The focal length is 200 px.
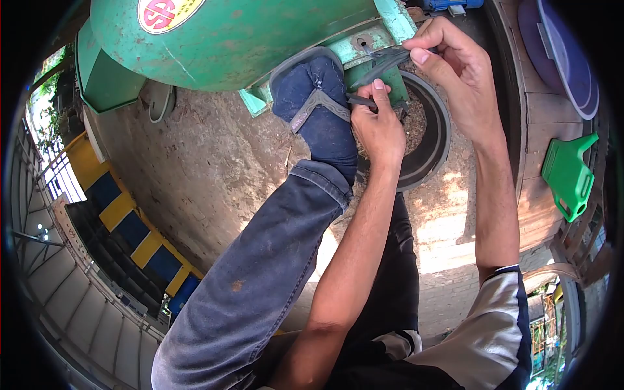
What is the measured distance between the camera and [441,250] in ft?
4.265

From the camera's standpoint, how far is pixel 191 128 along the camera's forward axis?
132.1cm

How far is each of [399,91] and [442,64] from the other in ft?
0.663

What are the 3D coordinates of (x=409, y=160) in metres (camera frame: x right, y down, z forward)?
(0.481, -0.204, 0.927)

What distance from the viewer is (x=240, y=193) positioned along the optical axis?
5.170 ft

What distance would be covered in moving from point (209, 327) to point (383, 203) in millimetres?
262

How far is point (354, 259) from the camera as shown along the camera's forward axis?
0.878 ft

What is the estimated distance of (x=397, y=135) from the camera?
0.240 metres

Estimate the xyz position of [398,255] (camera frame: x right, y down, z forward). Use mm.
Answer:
(268, 175, 583)

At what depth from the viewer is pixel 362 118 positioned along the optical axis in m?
0.254

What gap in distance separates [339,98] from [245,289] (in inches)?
9.66

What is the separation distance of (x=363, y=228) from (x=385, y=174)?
0.080m

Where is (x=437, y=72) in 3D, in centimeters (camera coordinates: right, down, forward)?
(9.6, -10.0, 11.0)

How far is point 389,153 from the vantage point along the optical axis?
24.7cm

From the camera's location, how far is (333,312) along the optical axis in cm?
26.9

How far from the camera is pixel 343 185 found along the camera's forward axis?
28.7 cm

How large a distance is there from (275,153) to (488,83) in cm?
123.3

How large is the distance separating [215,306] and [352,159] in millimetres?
271
